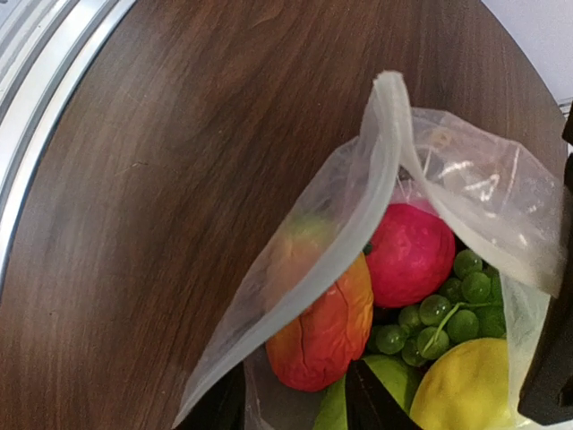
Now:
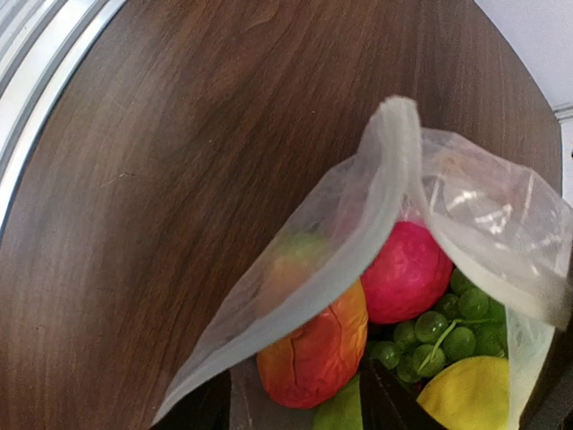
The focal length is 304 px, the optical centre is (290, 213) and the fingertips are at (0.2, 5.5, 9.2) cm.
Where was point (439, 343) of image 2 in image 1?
[442, 326]
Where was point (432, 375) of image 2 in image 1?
[436, 357]
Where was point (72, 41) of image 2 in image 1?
[86, 39]
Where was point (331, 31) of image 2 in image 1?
[336, 27]
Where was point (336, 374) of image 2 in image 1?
[342, 353]
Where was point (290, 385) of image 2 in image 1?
[298, 365]
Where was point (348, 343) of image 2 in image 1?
[354, 322]
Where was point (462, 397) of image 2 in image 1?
[465, 376]
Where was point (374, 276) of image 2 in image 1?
[379, 257]
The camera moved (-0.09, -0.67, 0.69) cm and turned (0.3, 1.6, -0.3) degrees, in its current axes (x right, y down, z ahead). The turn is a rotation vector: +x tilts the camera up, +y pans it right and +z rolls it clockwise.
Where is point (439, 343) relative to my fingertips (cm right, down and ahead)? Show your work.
In image 1: (442, 326)
Lens distortion: too large to triangulate
Depth by eye ≈ 13.6 cm
Right of the camera ≈ 7.8 cm
Down from the camera ≈ 6.8 cm
Offset = (right, down, depth) - fingertips = (7.8, 6.8, 13.6) - (0.2, 5.5, 9.2) = (7.6, 1.3, 4.4) cm
Between the fingers? no
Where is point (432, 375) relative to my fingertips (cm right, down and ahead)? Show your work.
In image 1: (436, 357)
Lens distortion: too large to triangulate
Depth by eye ≈ 13.3 cm
Right of the camera ≈ 7.5 cm
Down from the camera ≈ 8.6 cm
Offset = (right, down, depth) - fingertips = (7.5, 8.6, 13.3) - (0.2, 5.5, 9.2) = (7.3, 3.1, 4.1) cm
Between the fingers? no
